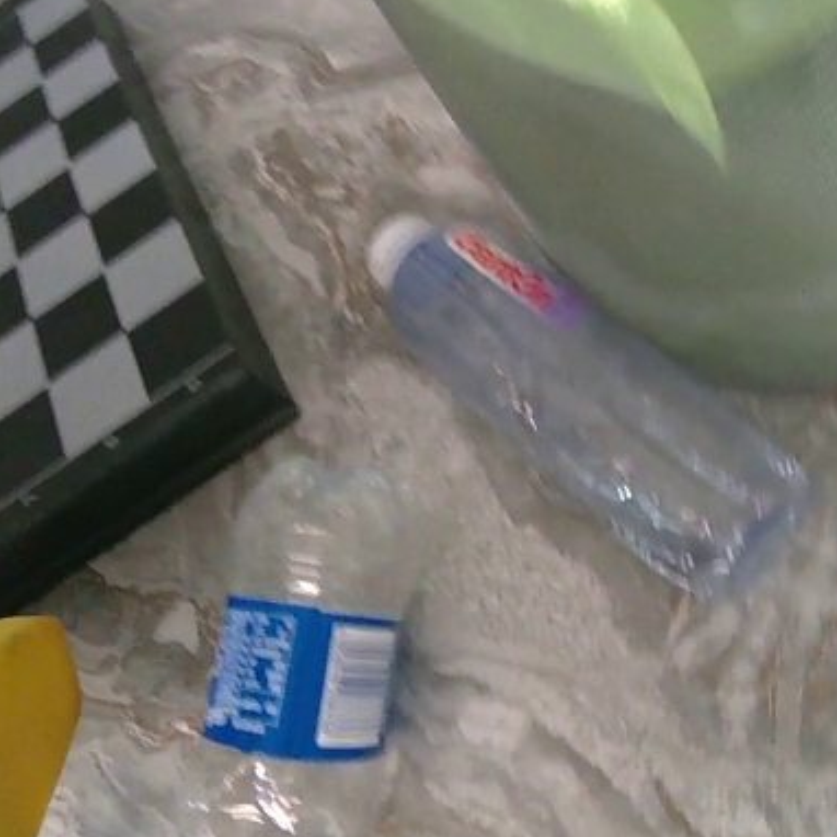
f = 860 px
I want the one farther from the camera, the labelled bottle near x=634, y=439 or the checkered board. The checkered board.
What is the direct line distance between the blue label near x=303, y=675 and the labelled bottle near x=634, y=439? About 0.119 metres.
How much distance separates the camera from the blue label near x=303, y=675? About 0.247 metres.
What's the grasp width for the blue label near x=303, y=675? About 0.052 metres.
